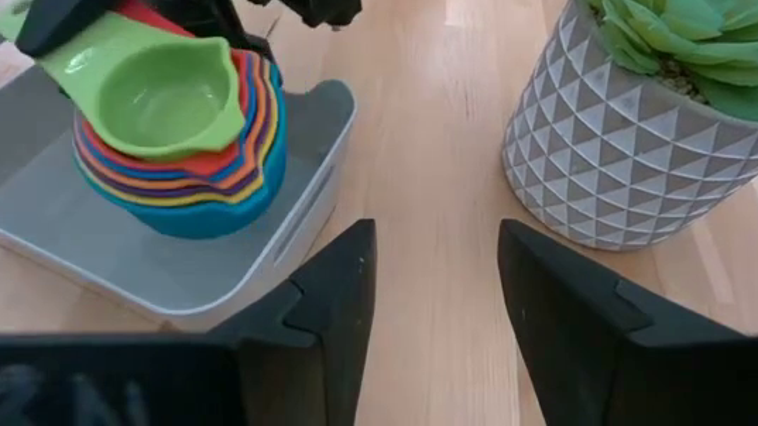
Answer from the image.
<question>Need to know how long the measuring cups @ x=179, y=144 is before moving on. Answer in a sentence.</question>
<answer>Tip to tip, the measuring cups @ x=179, y=144 measures about 7.5 centimetres.</answer>
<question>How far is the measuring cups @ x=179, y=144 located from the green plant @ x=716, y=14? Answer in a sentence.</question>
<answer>The segment joining the measuring cups @ x=179, y=144 and the green plant @ x=716, y=14 has a length of 21.2 centimetres.</answer>
